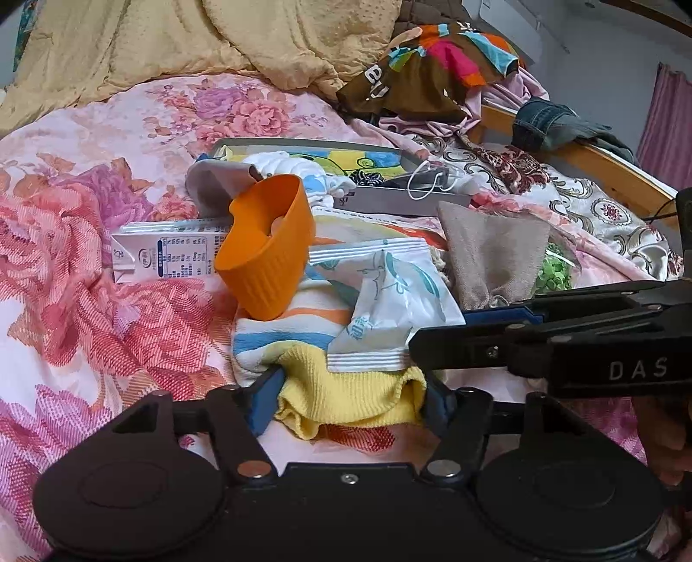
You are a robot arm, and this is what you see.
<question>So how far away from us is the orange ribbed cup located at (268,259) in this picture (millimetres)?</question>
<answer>151 millimetres</answer>
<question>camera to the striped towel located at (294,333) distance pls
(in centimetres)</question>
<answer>15.4 centimetres</answer>
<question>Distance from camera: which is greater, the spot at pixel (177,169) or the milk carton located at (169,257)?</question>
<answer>the spot at pixel (177,169)</answer>
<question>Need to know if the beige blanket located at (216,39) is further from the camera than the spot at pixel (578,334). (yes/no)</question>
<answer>yes</answer>
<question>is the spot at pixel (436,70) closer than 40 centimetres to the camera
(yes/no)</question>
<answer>no</answer>
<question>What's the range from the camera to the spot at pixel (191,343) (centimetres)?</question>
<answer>15.5 centimetres</answer>
